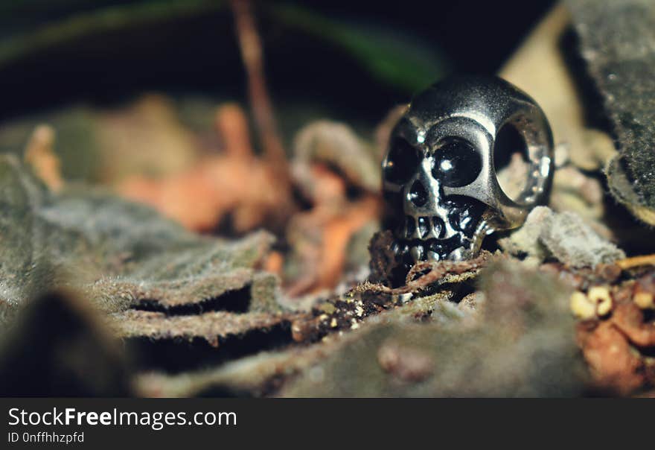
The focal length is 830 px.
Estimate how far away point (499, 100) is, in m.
0.05
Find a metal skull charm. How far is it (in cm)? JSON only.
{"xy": [464, 168], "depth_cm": 4.8}
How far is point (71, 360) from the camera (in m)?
0.04
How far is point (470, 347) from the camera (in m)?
0.04
